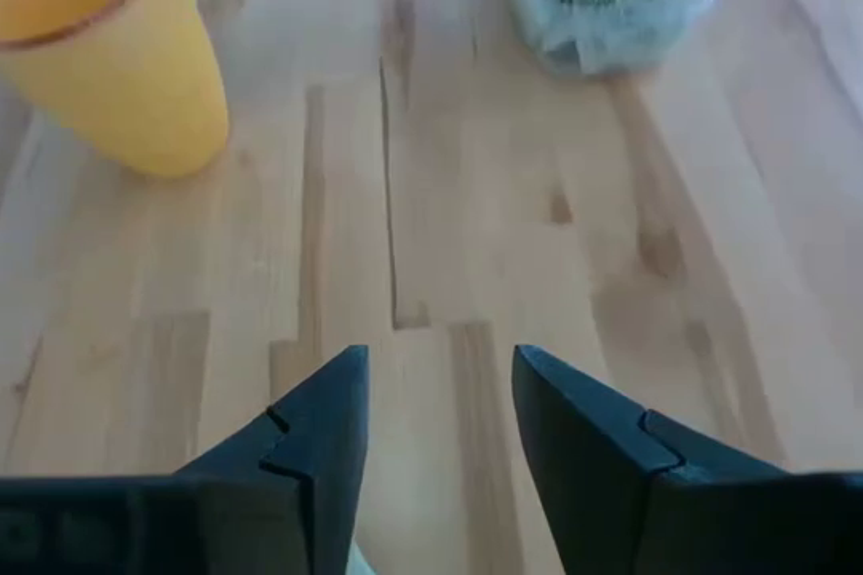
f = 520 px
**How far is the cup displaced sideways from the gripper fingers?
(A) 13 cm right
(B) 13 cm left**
B

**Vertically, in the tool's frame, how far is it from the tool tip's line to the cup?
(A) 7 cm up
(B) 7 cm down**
A

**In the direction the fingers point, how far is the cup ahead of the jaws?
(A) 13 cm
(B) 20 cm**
A

